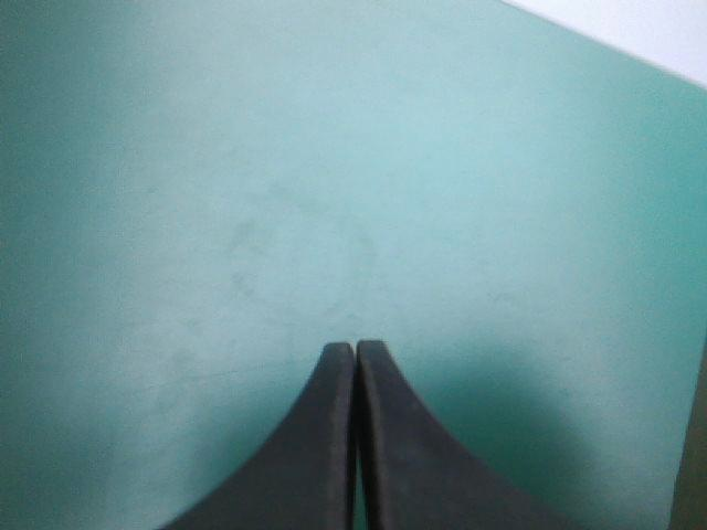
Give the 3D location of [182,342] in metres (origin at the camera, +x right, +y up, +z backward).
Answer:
(-0.087, -0.055, -0.286)

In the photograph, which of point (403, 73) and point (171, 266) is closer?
point (171, 266)

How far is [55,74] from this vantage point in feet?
0.956

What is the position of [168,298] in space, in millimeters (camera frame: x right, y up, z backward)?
(-95, -32, -288)

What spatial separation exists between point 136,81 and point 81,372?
16.1 cm

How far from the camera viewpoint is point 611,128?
50.3 cm

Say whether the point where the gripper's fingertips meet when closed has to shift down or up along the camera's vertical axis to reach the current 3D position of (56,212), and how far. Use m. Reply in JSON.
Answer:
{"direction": "up", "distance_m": 0.044}

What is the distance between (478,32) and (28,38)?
32.6cm

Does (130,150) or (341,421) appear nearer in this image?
(341,421)

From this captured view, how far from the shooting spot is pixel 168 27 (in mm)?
329

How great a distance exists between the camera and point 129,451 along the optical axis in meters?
0.263

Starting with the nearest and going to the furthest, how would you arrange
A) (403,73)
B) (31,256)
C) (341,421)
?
(341,421), (31,256), (403,73)

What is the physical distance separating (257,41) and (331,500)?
0.333m

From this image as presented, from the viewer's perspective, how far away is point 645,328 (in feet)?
1.502

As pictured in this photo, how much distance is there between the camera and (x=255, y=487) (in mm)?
67

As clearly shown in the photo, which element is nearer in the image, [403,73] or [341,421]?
[341,421]

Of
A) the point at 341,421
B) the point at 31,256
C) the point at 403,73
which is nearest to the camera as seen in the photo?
the point at 341,421

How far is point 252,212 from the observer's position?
322mm

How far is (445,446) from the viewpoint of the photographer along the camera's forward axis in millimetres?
77

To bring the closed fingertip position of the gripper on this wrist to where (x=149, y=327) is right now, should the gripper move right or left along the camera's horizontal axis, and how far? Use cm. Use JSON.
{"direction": "left", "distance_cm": 10.4}

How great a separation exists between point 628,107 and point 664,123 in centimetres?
5.2

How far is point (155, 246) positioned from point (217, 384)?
80 millimetres

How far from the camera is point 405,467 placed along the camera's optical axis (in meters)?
0.071

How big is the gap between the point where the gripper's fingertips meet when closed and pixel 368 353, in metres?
0.015

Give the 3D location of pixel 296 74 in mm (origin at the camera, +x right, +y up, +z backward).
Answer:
(-35, 108, -360)

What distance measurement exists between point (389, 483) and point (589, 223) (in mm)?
440

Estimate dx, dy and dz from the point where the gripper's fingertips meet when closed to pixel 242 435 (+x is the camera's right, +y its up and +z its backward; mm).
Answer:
(-58, -72, -168)
